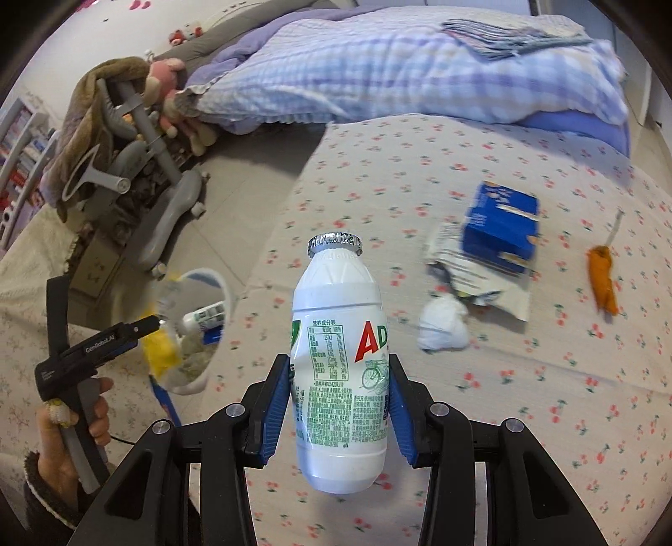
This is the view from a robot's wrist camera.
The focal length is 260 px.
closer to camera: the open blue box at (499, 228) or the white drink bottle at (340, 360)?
white drink bottle

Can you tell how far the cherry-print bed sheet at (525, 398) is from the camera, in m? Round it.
0.14

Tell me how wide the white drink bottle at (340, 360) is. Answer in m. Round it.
0.04

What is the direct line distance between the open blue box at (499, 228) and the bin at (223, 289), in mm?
313

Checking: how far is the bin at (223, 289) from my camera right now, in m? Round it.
0.32

